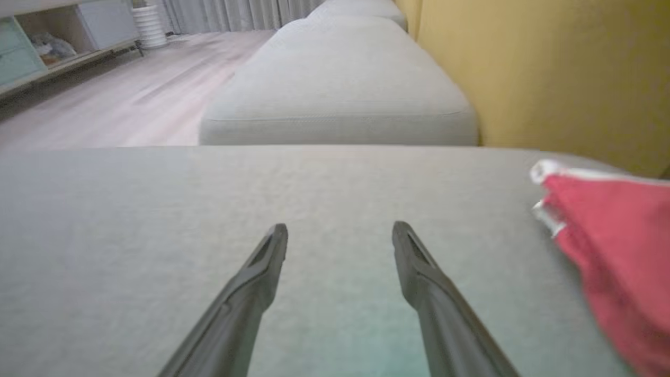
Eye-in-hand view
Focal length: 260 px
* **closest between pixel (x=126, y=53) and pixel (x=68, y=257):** pixel (x=68, y=257)
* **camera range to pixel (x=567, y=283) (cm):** 16.3
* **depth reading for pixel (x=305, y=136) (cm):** 49.5
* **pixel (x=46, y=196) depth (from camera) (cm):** 25.5
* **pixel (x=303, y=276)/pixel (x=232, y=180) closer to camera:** pixel (x=303, y=276)
